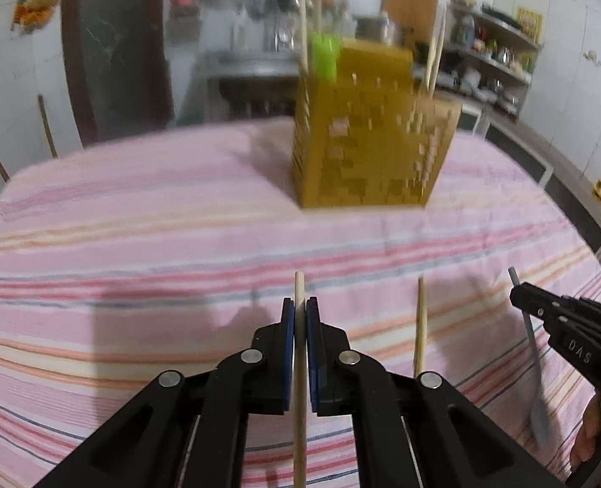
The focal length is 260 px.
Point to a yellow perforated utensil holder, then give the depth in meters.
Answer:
[366, 127], 0.202 meters

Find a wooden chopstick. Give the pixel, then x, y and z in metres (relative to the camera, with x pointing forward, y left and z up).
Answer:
[300, 438], at (0.089, 0.000, -0.083)

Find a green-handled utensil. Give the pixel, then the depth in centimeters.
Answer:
(324,56), 15.1 centimeters

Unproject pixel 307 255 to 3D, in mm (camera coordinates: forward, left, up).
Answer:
(216, -6, -9)

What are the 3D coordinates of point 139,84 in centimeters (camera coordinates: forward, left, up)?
(106.4, 90.0, 88.9)

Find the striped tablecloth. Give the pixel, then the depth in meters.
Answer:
[171,235], 0.213 meters

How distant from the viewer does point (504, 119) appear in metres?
1.009

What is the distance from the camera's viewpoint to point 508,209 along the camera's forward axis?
0.306 meters

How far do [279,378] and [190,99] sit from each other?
5.147 feet

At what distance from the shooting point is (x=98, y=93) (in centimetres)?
98.9

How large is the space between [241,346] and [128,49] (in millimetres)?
1590

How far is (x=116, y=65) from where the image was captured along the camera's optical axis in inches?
36.29

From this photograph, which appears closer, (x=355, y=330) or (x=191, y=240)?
(x=355, y=330)

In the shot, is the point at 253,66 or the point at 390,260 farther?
the point at 253,66

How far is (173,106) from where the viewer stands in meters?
1.230

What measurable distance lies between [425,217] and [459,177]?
0.148 metres

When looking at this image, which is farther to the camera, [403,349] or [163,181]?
[163,181]

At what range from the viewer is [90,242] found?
0.631 ft

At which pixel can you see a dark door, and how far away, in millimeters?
(120, 56), 890 millimeters

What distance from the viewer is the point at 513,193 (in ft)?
1.131

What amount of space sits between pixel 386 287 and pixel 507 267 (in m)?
0.165

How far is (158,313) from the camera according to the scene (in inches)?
6.47
